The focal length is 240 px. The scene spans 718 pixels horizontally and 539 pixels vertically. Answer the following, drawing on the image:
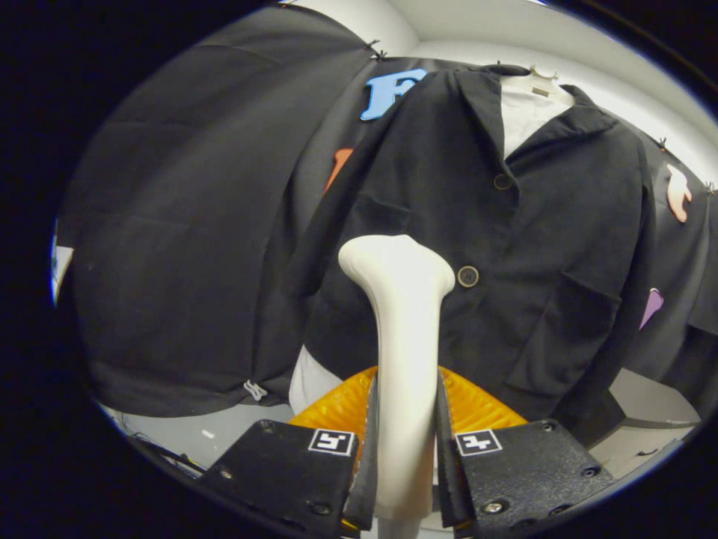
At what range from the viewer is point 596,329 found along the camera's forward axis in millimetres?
145

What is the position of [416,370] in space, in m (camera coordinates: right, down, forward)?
(0.026, 0.058, 0.107)

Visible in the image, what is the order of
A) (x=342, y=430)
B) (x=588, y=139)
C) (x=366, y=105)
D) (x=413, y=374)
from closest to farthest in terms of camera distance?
(x=342, y=430) → (x=413, y=374) → (x=588, y=139) → (x=366, y=105)

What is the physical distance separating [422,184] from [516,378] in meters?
0.248

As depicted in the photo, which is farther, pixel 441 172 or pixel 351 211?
pixel 351 211

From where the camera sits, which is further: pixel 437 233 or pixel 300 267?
pixel 300 267

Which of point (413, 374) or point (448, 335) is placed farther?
point (448, 335)

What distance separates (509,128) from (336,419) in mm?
350

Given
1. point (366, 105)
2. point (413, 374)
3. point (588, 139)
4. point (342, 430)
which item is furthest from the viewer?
point (366, 105)

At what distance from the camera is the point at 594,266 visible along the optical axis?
0.154 m

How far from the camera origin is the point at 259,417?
2.968 feet

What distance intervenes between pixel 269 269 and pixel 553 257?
929 millimetres

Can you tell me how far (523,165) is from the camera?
7.44 inches

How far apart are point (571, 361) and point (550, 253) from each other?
5.24 inches

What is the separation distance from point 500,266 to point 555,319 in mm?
84

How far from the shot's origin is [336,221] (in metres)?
0.289

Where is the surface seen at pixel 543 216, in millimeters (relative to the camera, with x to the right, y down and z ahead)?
(176, -62, 179)

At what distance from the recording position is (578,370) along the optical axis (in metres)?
0.147

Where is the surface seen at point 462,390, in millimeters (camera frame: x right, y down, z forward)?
(48, 70, 98)

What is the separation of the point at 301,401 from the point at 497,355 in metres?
0.257

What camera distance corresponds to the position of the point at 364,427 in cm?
7.6

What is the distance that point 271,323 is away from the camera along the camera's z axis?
1.001m

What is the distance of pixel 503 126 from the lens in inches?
8.01
